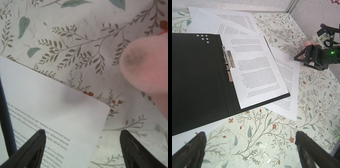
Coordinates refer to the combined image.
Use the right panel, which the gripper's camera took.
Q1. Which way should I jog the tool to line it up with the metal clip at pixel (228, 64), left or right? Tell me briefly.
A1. I'm going with left.

